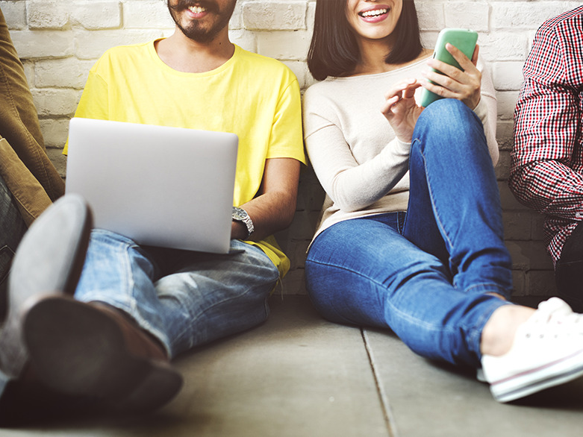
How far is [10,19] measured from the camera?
1.68m

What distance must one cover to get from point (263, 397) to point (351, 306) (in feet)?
1.29

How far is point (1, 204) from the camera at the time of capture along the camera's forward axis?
45.5 inches

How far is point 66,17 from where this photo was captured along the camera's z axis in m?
1.67

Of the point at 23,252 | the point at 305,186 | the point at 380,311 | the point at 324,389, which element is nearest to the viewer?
the point at 23,252

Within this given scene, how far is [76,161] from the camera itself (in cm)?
93

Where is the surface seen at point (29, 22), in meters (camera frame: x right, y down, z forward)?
(-0.85, -0.63, 1.67)

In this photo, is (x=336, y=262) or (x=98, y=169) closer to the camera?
(x=98, y=169)

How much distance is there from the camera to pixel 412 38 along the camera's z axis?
5.20 ft

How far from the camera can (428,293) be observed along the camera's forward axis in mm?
866

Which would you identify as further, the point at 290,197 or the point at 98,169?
the point at 290,197

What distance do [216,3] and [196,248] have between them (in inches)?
31.5

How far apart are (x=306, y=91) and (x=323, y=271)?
0.66 m

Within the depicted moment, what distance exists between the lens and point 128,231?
100cm

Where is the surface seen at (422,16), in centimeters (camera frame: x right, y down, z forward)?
(43, -66, 168)

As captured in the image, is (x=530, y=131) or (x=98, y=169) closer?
(x=98, y=169)

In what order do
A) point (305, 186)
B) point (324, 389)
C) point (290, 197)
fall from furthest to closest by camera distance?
point (305, 186) → point (290, 197) → point (324, 389)

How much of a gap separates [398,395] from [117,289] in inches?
18.7

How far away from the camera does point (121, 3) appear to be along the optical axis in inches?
65.7

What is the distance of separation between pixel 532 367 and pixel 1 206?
1.10 metres

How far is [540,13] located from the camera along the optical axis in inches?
65.7

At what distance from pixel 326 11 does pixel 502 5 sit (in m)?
0.58

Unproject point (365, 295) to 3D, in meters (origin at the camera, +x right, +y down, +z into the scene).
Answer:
(0.16, 0.16, 1.09)
